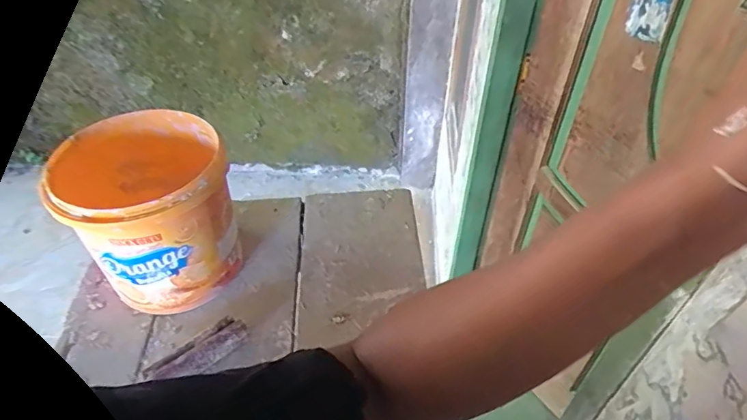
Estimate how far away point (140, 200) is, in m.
0.438
